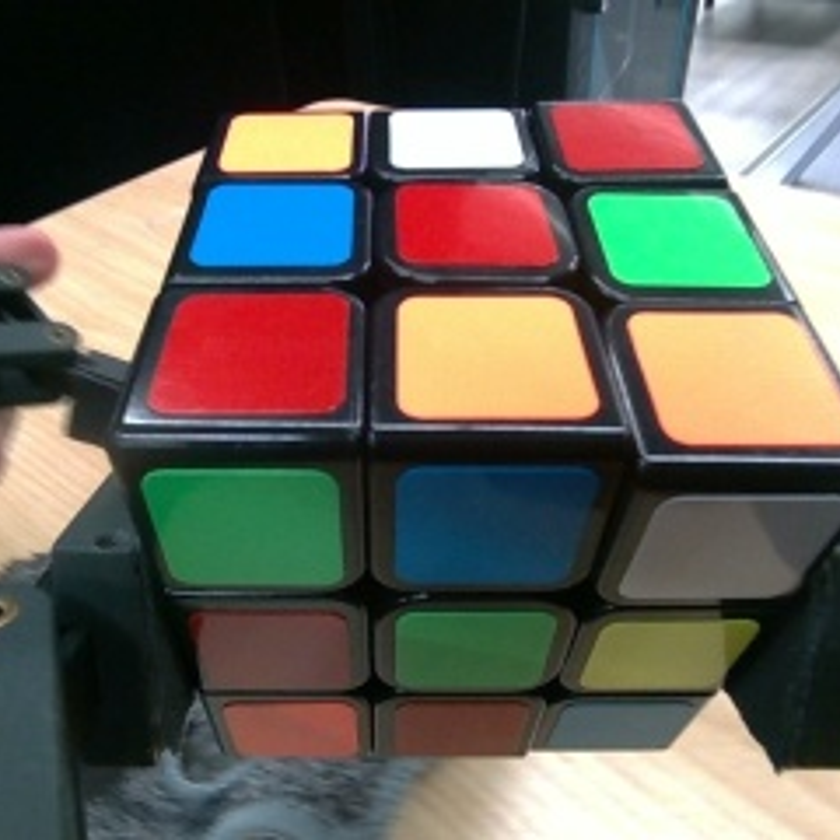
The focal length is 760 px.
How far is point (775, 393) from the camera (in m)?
0.063
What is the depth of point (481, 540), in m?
0.067
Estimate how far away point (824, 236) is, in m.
0.406
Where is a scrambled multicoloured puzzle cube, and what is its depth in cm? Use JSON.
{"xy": [498, 456], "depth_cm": 6.1}
